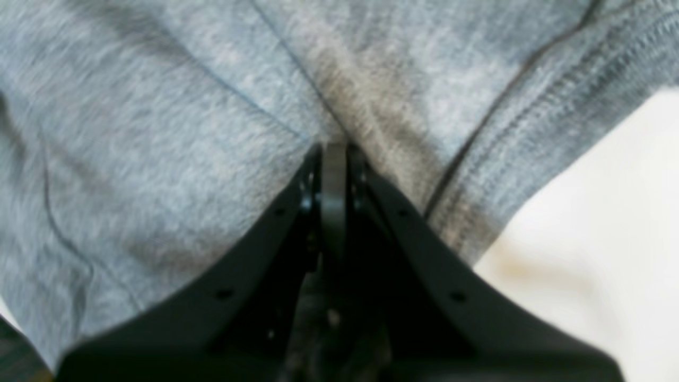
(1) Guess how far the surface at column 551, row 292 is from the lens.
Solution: 0.121 metres.
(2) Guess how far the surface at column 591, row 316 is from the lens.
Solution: 0.122 metres.
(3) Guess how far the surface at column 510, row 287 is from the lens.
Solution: 0.122 metres.
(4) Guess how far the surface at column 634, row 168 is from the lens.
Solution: 0.106 metres.
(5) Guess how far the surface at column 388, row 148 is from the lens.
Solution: 0.107 metres.
